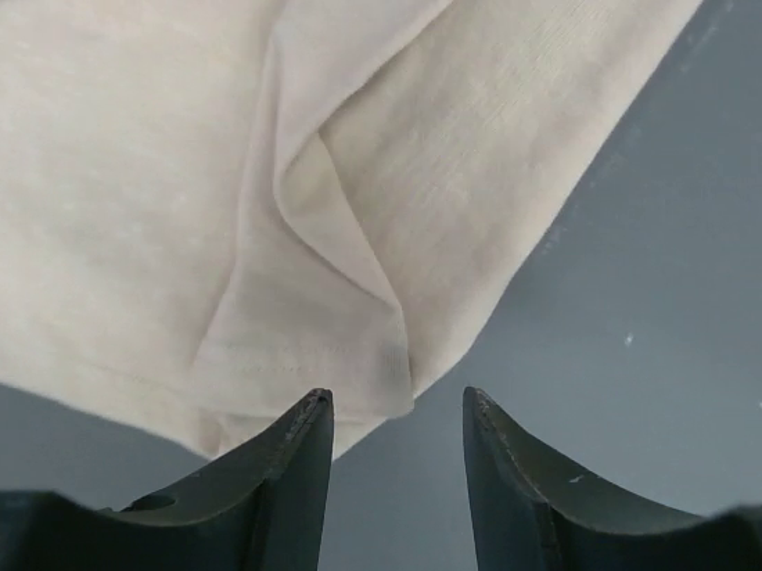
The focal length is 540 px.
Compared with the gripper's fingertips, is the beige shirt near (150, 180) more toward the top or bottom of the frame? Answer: top
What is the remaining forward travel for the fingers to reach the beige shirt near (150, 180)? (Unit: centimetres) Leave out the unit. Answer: 7
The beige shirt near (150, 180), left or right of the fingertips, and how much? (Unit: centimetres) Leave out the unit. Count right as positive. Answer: -8
